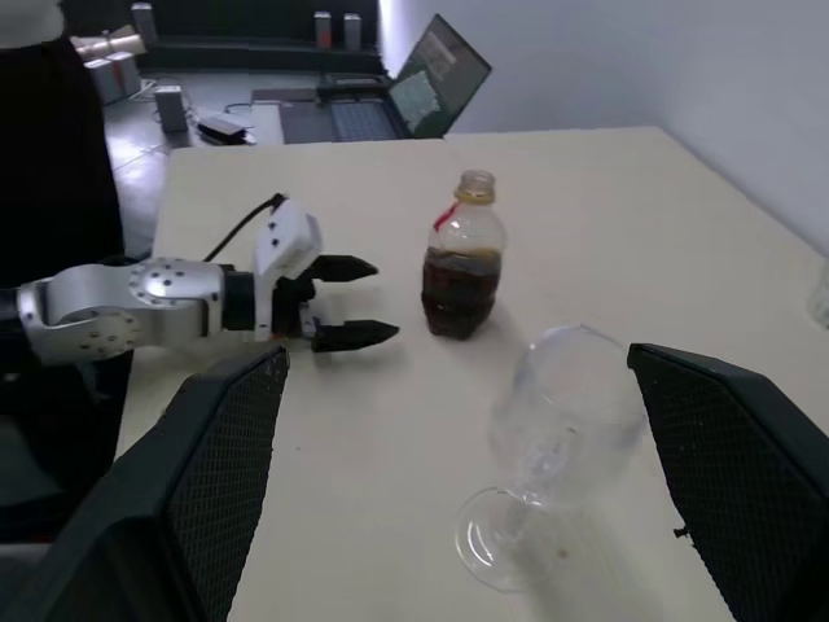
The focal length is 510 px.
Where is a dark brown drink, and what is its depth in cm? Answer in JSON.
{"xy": [459, 281], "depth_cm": 42.3}
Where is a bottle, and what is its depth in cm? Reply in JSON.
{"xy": [468, 239], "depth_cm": 40.1}
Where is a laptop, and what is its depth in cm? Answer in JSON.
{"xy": [419, 104], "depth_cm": 101.6}
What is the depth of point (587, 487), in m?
0.227
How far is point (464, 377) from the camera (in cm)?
43.4
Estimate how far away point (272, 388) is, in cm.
9.5
